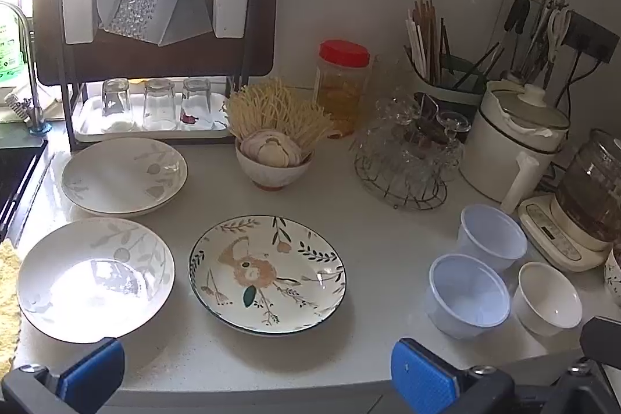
Toward the leaf-patterned plate seen at <264, 274>: must the pale plate seen at <96, 277> shift left or right in the frame?
Options: right | left
Answer: right
To get the white bowl seen at <464, 297> over to the leaf-patterned plate seen at <264, 274>, would it have to go right or left in the image?
Options: left | right
Answer: left
Which way must the plastic bowl seen at <491, 237> move to reach the pale plate seen at <96, 277>, left or right?
Options: right | left
Answer: left
Does the width of the leaf-patterned plate seen at <264, 274> fall short of 30 cm?
Options: No | Yes
Answer: Yes
